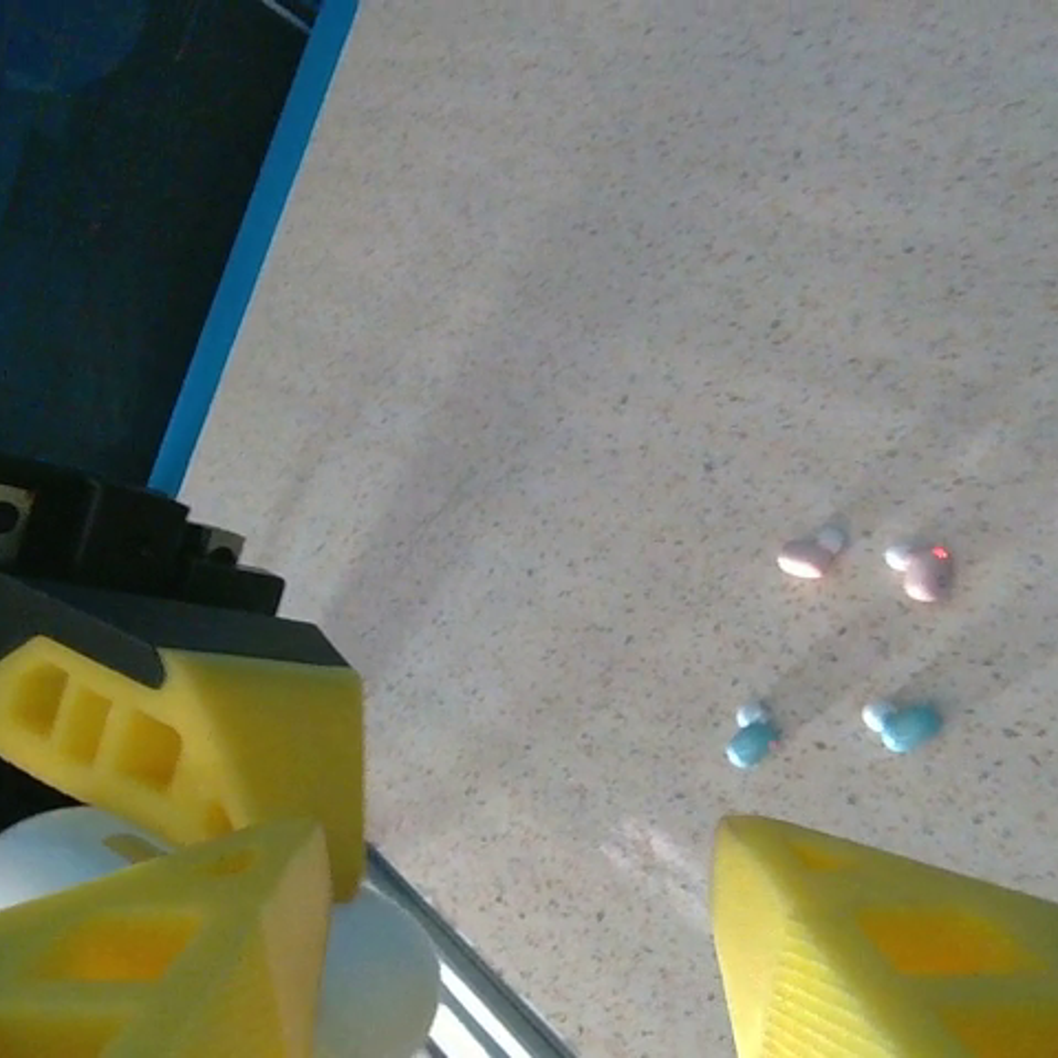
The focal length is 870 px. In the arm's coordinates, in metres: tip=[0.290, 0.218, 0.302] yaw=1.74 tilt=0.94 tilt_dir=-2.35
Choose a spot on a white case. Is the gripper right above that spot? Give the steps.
White case: at (45, 856)
Spot straight below the gripper: (1013, 785)
Error right in the image ≈ -0.054 m
Error up in the image ≈ -0.001 m
Image right, in the arm's axes = (cos(yaw), sin(yaw)) = (cos(1.74), sin(1.74)) = (-0.168, 0.986)
Image up, in the arm's axes = (-sin(yaw), cos(yaw)) = (-0.986, -0.168)
Move = error right · image right + error up · image up = -0.054 · (-0.168, 0.986) + (-0.001) · (-0.986, -0.168) = (0.010, -0.053) m
Goal = tip + move = (0.290, 0.218) + (0.010, -0.053) = (0.300, 0.165) m
Length of the move = √(0.010² + (-0.053)²) = 0.054 m
Lined up (within 0.02 m)? 0.054 ≥ 0.02, so no
